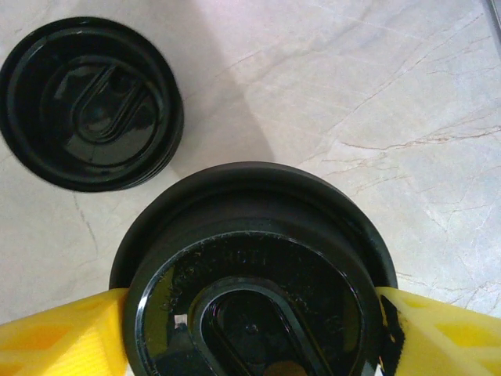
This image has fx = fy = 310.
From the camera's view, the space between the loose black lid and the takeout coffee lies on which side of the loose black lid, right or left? Right.
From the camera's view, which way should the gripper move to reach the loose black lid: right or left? Left.
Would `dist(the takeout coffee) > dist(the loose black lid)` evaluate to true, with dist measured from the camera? No.
